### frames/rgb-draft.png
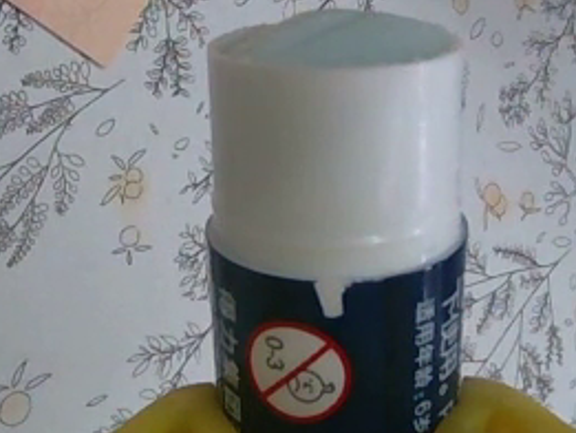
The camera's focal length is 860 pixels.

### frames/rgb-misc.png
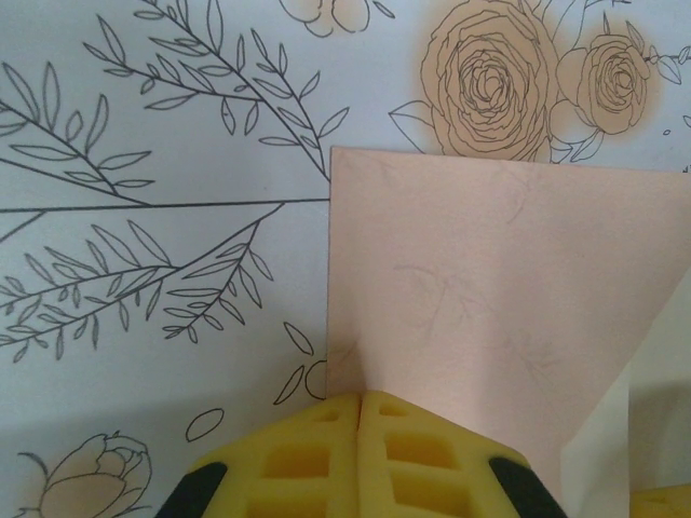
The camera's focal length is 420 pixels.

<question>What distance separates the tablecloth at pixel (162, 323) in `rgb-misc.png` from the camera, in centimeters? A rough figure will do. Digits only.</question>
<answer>8</answer>
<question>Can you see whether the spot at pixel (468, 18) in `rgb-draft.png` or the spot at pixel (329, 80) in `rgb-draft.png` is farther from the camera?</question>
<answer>spot at pixel (468, 18) in `rgb-draft.png`</answer>
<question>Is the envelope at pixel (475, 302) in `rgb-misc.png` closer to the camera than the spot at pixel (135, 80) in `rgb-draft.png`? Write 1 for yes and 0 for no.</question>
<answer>1</answer>
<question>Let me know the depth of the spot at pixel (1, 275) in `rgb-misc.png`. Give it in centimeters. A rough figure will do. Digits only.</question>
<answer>7</answer>
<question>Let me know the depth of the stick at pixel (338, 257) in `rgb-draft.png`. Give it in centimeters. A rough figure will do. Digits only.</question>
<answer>7</answer>
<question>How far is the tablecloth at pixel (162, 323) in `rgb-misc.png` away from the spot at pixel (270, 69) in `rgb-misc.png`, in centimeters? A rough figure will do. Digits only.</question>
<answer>5</answer>
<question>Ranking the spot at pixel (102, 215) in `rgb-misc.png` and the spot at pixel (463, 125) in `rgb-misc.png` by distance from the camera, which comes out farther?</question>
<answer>spot at pixel (463, 125) in `rgb-misc.png`</answer>
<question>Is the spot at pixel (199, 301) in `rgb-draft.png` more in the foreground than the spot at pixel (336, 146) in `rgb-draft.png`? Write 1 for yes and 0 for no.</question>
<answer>0</answer>
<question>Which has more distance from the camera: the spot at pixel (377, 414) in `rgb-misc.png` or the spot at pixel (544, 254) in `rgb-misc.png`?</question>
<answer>spot at pixel (544, 254) in `rgb-misc.png`</answer>
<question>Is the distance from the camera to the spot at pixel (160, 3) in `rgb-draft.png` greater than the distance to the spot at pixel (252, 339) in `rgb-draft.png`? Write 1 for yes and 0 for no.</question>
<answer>1</answer>
